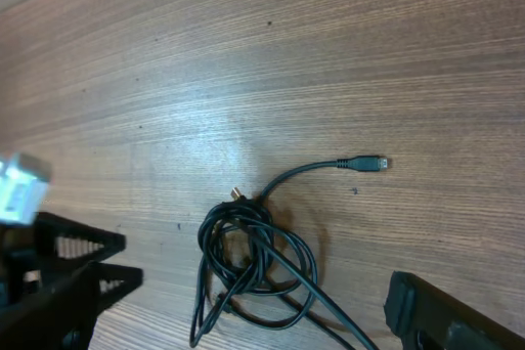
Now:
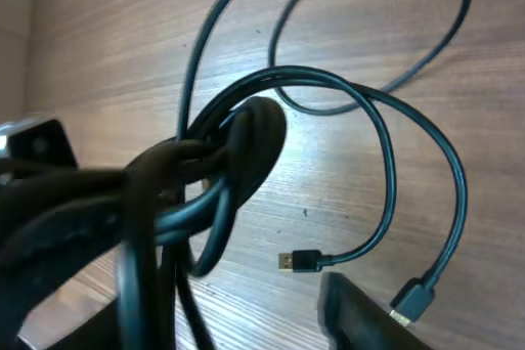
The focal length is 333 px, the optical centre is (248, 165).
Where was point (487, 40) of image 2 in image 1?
[285, 86]
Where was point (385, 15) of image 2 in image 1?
[223, 67]
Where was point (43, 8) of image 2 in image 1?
out of view
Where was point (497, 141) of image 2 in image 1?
[297, 160]
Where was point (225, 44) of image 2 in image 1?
[115, 89]
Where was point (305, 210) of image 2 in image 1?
[180, 224]
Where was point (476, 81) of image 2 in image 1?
[281, 116]
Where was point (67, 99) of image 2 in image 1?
out of view
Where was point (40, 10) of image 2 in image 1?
out of view
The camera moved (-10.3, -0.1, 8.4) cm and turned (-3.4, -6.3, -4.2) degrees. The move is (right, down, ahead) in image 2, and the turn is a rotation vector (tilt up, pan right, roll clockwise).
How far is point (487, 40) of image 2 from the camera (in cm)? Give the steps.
Same point in image 1: (285, 86)
Lens distortion: small
With the camera's turn undone = (285, 86) rotated by (3.4, 6.3, 4.2) degrees = (330, 67)
Disparity in x = 330 - 487 = -157 px
Pixels from centre = 330 - 248 = 82 px
Depth = (focal length * move right - pixels from centre * move ahead) / disparity = (333 * (-10.3) - 82 * 8.4) / (-157) = (-3429.9 - 688.8) / (-157) = -4118.7 / (-157) = 26.2 cm
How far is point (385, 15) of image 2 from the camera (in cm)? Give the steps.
Same point in image 1: (223, 67)
Lens distortion: small
With the camera's turn undone = (223, 67) rotated by (3.4, 6.3, 4.2) degrees = (268, 45)
Disparity in x = 268 - 385 = -117 px
Pixels from centre = 268 - 248 = 20 px
Depth = (focal length * move right - pixels from centre * move ahead) / disparity = (333 * (-10.3) - 20 * 8.4) / (-117) = (-3429.9 - 168) / (-117) = -3597.9 / (-117) = 30.8 cm
